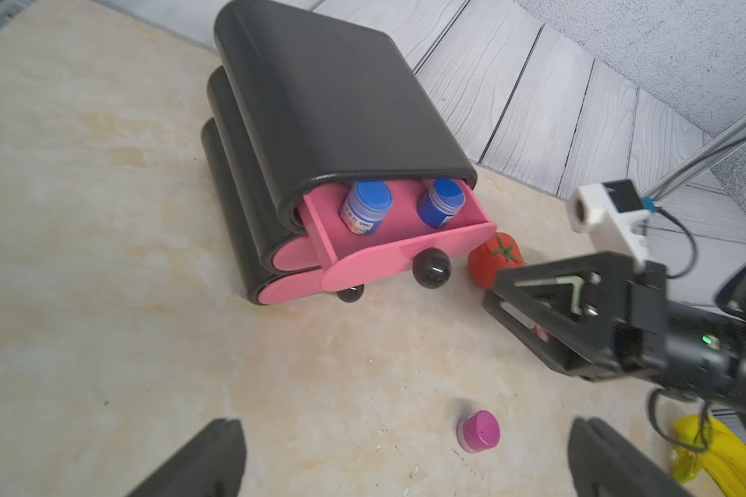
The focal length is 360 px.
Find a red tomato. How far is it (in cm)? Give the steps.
Location: (496, 255)
Edges: (471, 276), (516, 244)
Size in pixels = sqrt((516 - 471)^2 + (276 - 244)^2) = 55 px
Physical size: about 7.4 cm
Depth = focal length * physical size / size in pixels = 360 * 7.4 / 55 = 48.4 cm
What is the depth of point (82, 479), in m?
0.23
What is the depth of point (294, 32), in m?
0.30
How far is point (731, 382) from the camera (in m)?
0.22
